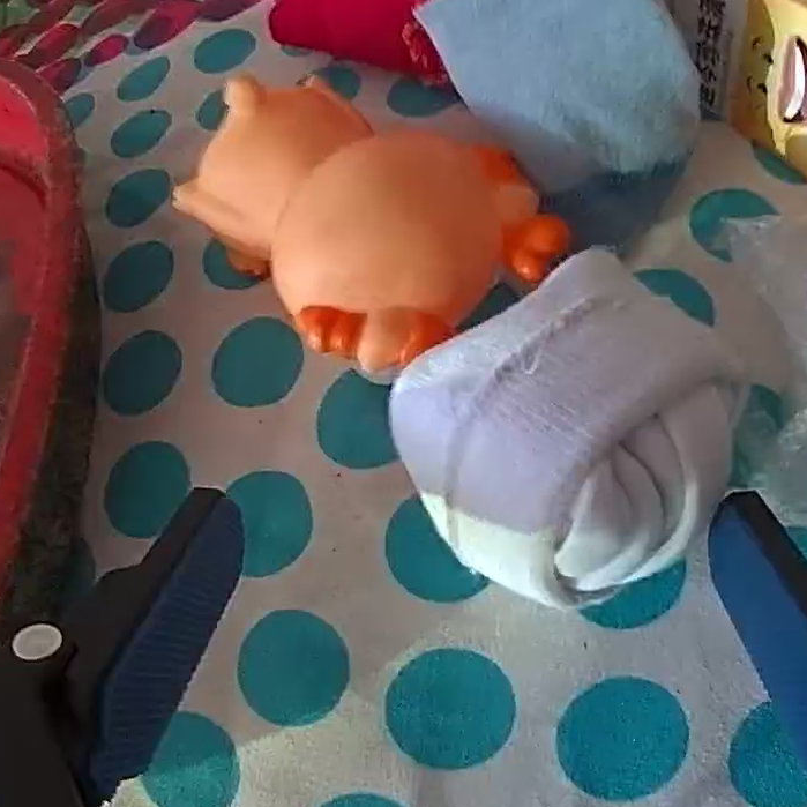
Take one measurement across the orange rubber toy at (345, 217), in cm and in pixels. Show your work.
True size ≈ 4.7 cm
Endpoints: (273, 287), (435, 131)
Apparent size = √((435 - 273)² + (287 - 131)²) = 225 px
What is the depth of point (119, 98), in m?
0.238
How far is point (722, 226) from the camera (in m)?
0.172
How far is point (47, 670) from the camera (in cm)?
6.1
